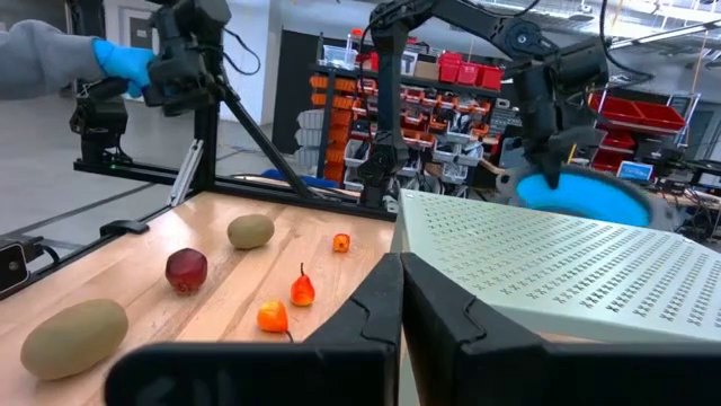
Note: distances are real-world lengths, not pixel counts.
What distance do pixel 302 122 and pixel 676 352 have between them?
301.0 centimetres

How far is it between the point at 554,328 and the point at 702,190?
137.50 inches

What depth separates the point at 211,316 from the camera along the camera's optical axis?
1.274ft

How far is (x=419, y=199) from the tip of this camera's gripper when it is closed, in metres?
0.28

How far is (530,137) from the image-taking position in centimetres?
60.0

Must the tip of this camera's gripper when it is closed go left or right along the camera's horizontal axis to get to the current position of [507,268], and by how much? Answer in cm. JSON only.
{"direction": "right", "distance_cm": 8.8}

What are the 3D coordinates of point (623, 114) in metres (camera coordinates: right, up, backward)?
(3.227, 1.117, -4.444)

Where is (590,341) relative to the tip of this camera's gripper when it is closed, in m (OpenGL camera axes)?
(0.118, -0.058, -0.093)

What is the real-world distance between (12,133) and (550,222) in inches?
212.74

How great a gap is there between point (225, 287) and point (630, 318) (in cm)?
40.2

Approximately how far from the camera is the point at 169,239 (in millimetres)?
541

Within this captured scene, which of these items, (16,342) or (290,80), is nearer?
(16,342)

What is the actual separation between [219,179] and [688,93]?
19.269 ft

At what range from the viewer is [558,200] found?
60.5cm

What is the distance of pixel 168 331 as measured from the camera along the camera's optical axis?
358 millimetres

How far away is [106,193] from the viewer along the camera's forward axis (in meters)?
2.88

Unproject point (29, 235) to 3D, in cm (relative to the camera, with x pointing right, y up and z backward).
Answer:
(-194.9, -17.6, -211.4)

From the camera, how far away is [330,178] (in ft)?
9.59

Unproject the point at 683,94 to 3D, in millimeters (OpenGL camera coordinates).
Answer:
(4013, 1384, -4500)

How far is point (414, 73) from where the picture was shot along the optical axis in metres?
2.30

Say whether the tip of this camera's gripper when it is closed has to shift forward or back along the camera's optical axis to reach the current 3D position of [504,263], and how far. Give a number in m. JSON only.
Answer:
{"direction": "forward", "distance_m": 0.145}

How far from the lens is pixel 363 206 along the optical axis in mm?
776

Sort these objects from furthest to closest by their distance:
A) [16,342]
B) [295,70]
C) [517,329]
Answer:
[295,70], [16,342], [517,329]

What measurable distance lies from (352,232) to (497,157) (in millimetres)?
2049

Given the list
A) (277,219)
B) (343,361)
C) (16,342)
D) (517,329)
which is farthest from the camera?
(277,219)

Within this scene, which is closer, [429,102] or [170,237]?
[170,237]

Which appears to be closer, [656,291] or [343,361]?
[343,361]
